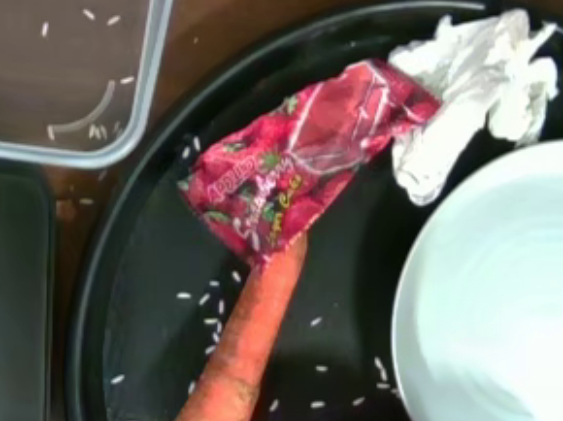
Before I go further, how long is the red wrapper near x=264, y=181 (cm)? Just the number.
11.8
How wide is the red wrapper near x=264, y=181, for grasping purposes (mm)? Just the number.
49
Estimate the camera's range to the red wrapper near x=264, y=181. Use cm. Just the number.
30.1
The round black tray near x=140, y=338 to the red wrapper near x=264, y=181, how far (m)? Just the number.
0.098
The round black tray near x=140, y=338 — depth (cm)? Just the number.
31.1
